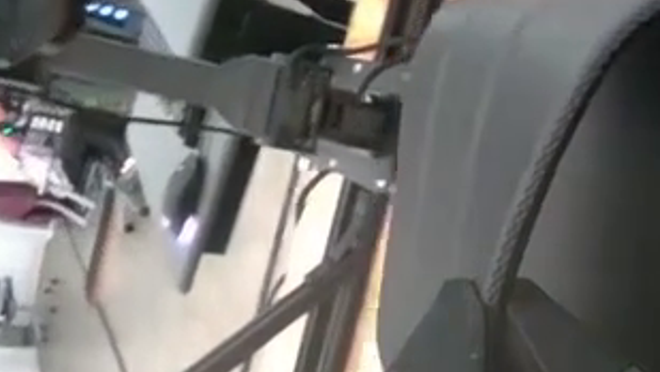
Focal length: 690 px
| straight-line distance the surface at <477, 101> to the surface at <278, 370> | 77.1 centimetres |
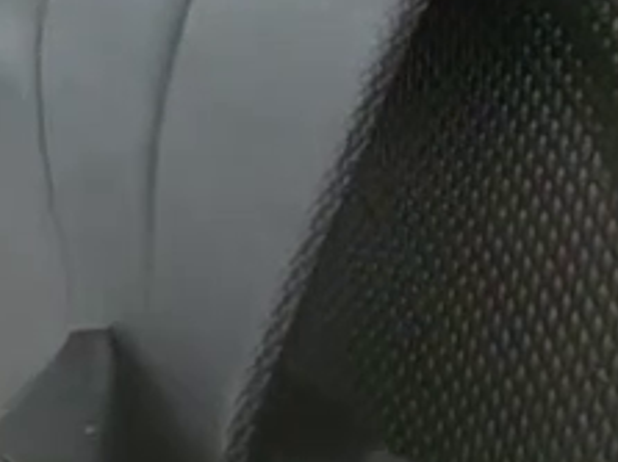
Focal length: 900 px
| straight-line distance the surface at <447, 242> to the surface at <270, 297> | 2.9 centimetres |
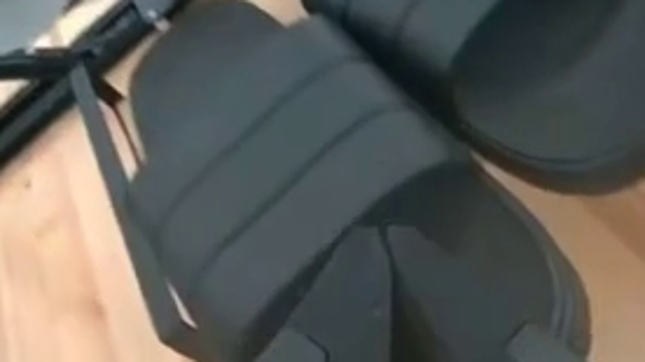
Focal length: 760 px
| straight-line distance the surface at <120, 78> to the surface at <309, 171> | 57.0 centimetres |
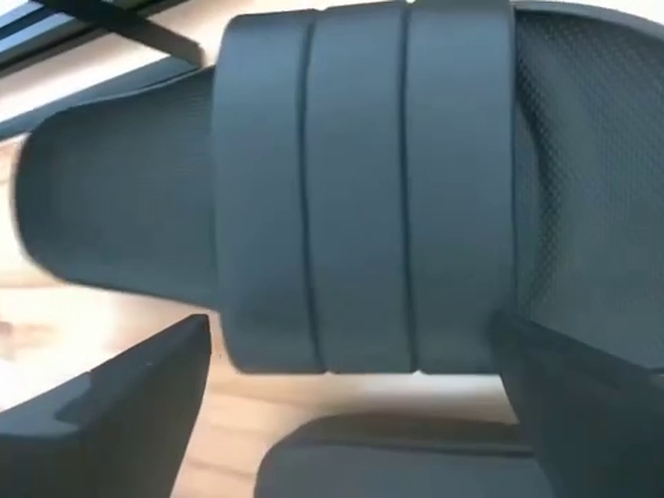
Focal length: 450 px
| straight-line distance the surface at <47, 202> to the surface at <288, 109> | 13.2 centimetres |
